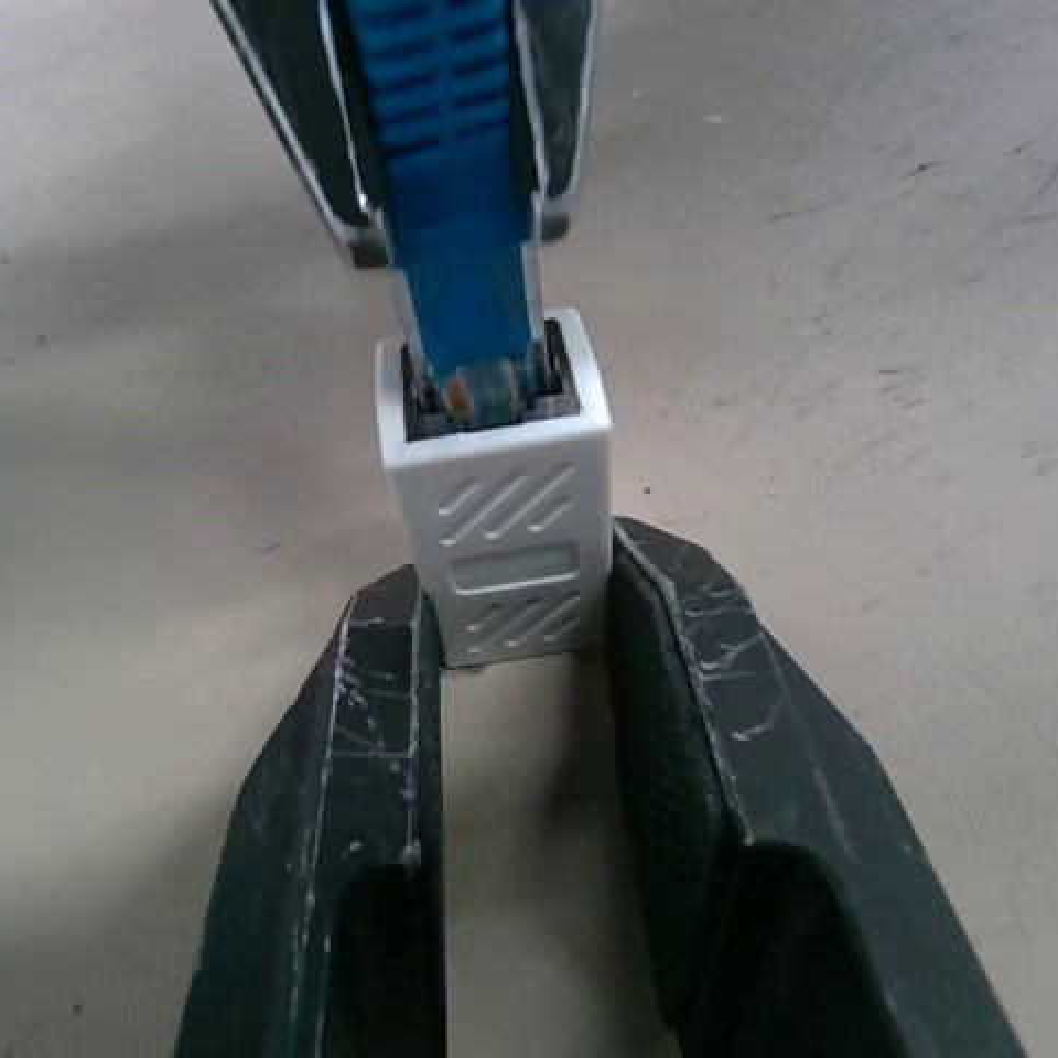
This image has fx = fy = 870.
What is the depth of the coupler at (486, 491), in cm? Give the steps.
Real size ≈ 2.0 cm
Edge pixels: (398, 507), (609, 471)
Size in pixels = √((609 - 398)² + (507 - 471)²) = 214 px
Distance = focal length × real size / size in pixels = 870 × 2.0 / 214 = 8.1 cm
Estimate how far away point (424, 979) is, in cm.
6.4
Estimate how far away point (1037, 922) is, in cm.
7.6
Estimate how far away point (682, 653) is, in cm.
7.1
